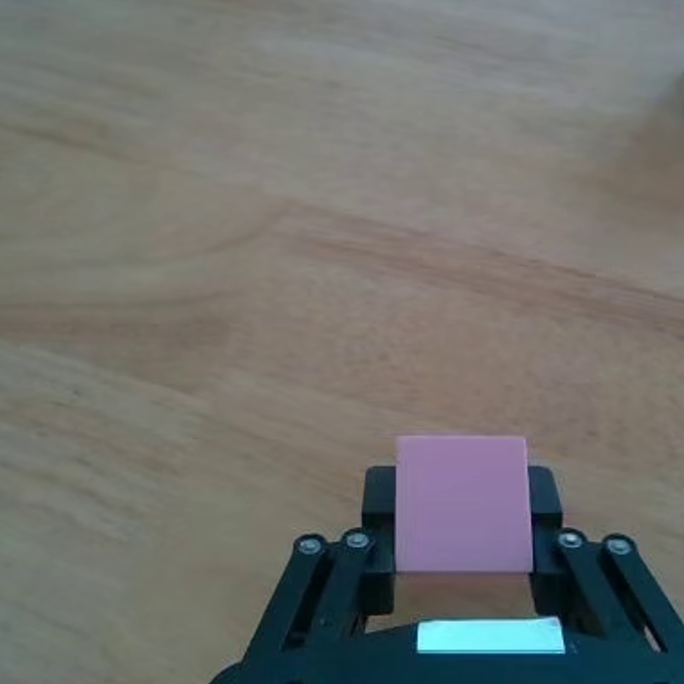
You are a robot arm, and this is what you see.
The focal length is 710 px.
How wide does the hand have to open to take the pink block at (461, 485)? Round it. Say it as you would aloud.
One inch.
What distance separates the pink block at (461, 485) from the camera? Round it. Say it as you would aloud.
Six inches.
